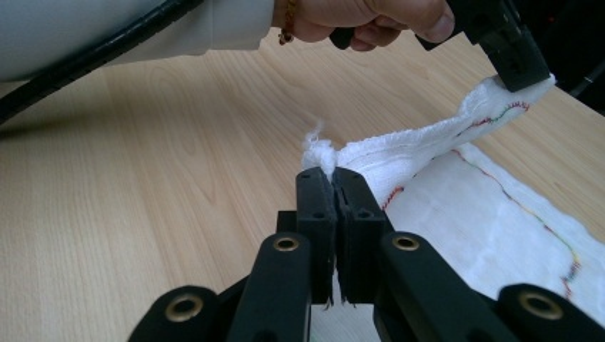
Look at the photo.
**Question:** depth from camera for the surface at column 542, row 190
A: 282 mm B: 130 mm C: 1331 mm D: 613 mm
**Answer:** A

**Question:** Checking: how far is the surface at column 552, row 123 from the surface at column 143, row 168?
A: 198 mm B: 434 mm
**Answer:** B

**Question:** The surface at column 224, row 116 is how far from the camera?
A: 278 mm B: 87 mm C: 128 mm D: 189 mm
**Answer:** A

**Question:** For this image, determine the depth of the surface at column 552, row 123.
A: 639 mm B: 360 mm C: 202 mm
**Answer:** B

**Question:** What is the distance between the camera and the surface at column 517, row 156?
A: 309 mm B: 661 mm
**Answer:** A

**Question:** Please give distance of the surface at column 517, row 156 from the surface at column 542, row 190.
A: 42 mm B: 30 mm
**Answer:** A

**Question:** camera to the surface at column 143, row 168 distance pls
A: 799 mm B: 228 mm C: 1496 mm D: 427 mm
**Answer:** B

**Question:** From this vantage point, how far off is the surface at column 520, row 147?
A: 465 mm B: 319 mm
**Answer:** B

